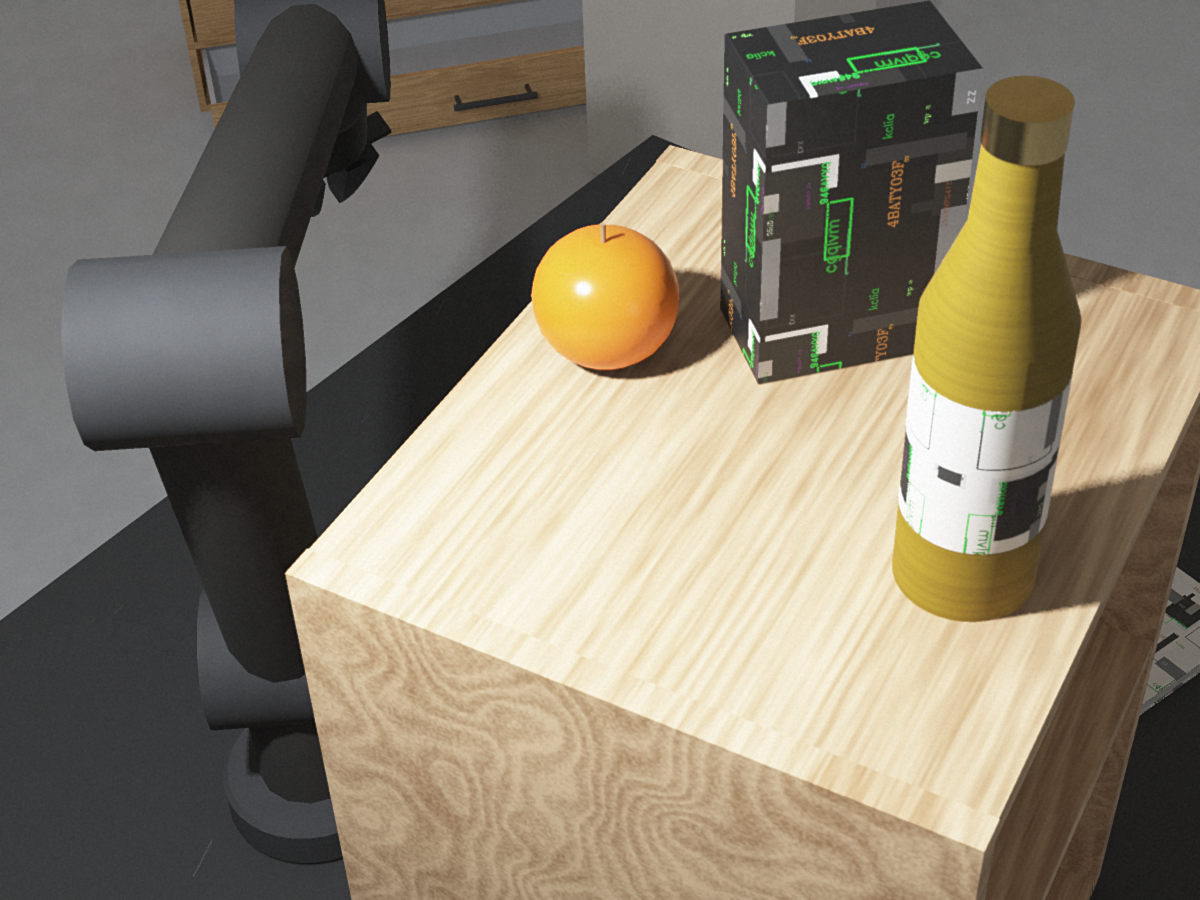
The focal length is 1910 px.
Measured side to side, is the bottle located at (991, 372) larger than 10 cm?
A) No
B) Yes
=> A) No
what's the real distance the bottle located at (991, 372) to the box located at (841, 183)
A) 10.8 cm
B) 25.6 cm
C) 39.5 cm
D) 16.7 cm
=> D) 16.7 cm
